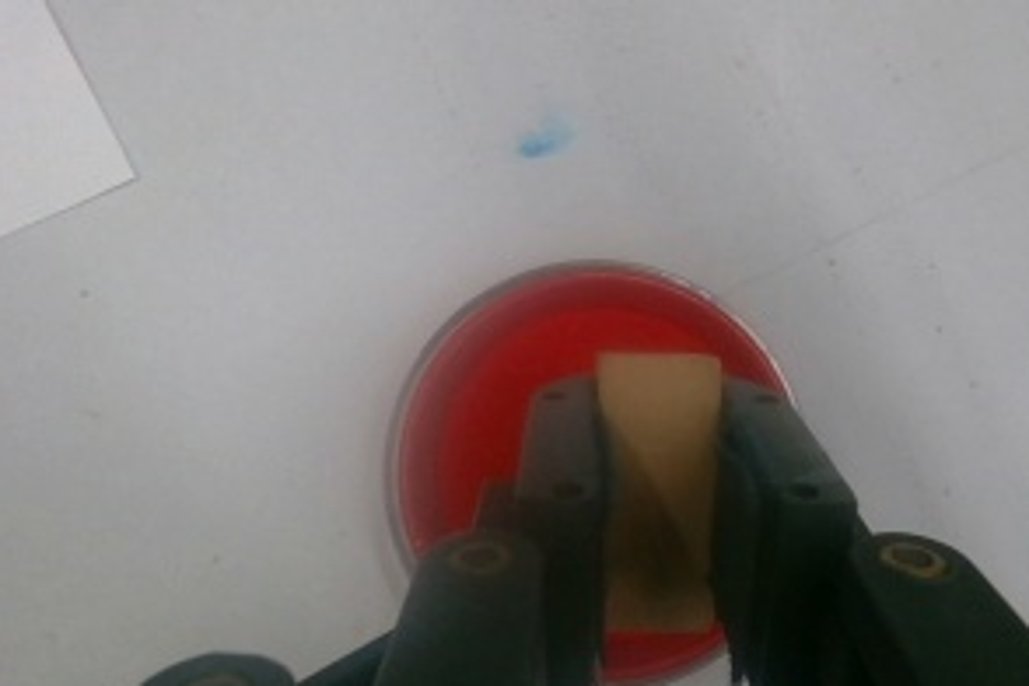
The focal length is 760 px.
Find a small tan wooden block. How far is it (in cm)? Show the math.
Location: (656, 386)
Opposite edges: (659, 355), (659, 628)
Span in pixels = 628 - 355 = 273 px
Physical span ≈ 3.6 cm
Distance from the camera = focal length × physical span / span in pixels = 760 × 3.6 / 273 = 10.0 cm
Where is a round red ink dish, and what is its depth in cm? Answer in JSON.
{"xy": [572, 309], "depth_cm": 14.6}
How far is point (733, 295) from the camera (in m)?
0.165
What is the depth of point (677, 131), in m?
0.166
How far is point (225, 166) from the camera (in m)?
0.150
